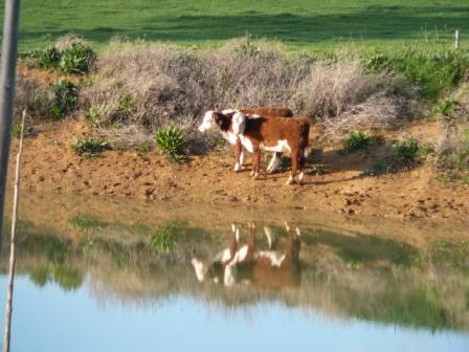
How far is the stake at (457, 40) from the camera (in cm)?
8800.0
